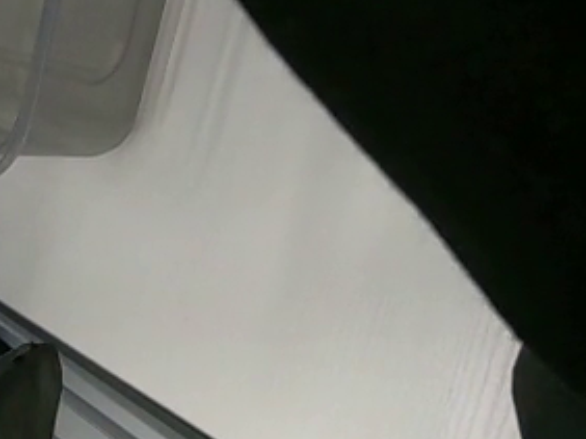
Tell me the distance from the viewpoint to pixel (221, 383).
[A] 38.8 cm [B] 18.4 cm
A
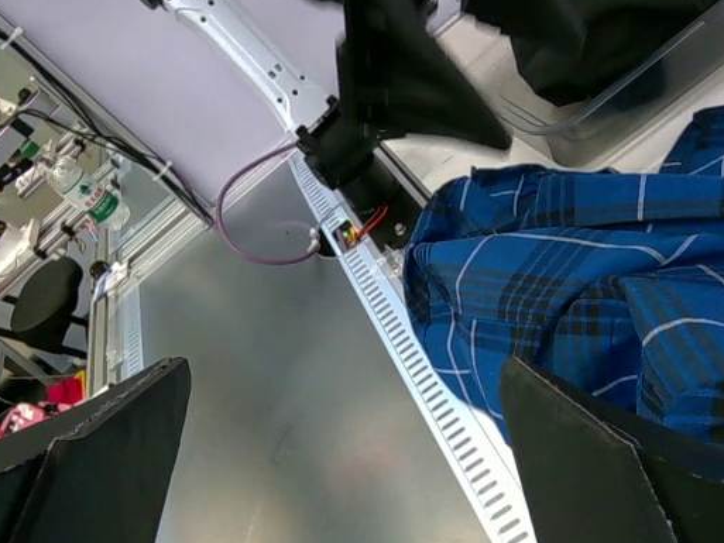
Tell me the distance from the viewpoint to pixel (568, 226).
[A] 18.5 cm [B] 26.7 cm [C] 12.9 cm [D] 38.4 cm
D
